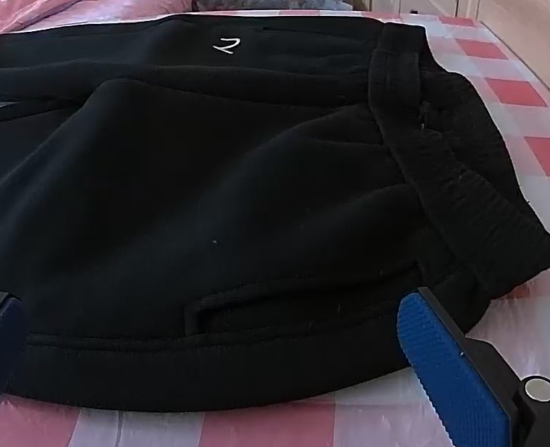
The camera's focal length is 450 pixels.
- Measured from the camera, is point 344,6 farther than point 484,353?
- yes
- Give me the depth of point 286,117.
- 0.326 m
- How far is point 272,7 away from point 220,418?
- 1.470 m
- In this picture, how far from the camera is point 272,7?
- 1.402 m
